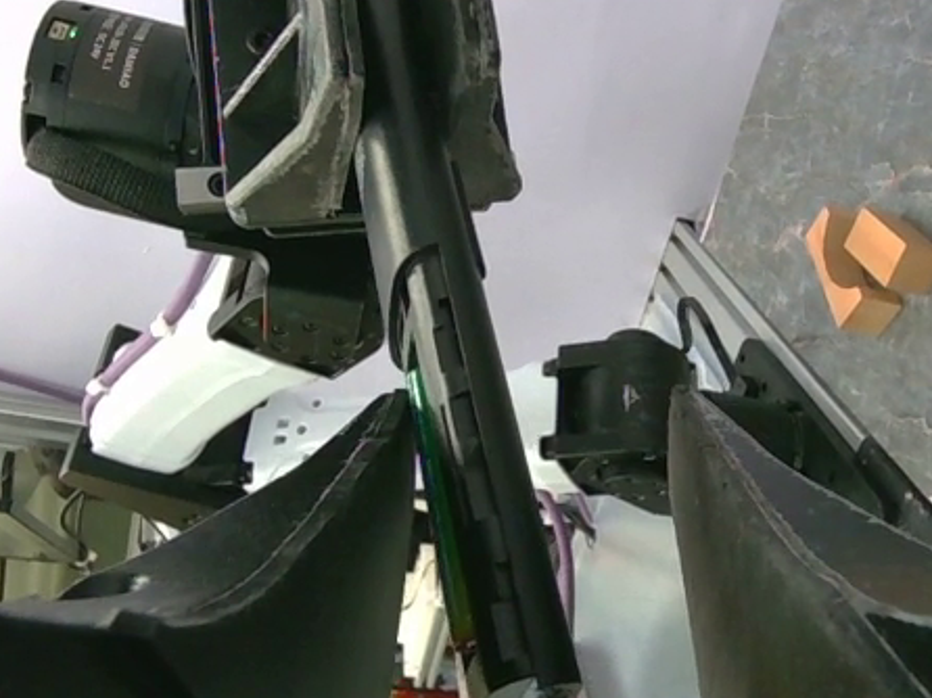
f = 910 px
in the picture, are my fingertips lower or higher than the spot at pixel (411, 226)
The fingertips are lower in the picture.
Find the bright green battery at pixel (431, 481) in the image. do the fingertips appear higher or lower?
In the image, the fingertips appear higher than the bright green battery at pixel (431, 481).
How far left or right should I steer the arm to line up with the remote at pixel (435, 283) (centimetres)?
About 1.5 centimetres left, I think.
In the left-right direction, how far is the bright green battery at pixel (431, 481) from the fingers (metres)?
Should be 0.015 metres left.
